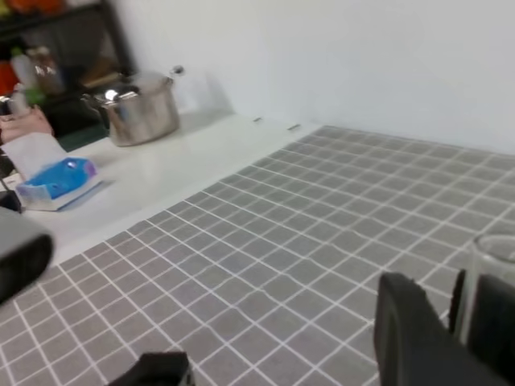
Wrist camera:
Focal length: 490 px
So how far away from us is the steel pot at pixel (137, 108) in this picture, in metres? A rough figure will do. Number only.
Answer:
1.23
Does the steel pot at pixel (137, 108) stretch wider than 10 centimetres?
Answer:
Yes
